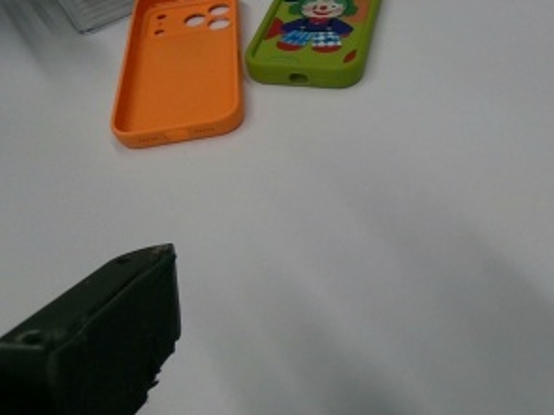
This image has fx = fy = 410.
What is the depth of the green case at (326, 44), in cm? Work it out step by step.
Actual size ~ 7.7 cm
Edge pixels: (251, 44), (370, 44)
Size in the image = 370 - 251 = 119 px
Depth = focal length * actual size / size in the image = 410 * 7.7 / 119 = 26.5 cm
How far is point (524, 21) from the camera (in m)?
0.279
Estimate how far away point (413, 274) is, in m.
0.178
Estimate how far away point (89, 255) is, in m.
0.198
